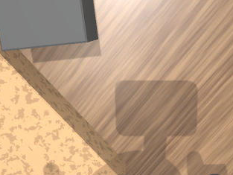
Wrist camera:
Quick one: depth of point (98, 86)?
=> 20.6 centimeters.
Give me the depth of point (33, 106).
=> 18.1 centimeters.
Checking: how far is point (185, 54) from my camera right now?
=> 19.8 centimeters.
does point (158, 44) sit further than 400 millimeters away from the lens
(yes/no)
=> No.
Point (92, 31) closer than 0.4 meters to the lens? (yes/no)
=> Yes.
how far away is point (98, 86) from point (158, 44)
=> 5.0 centimeters.
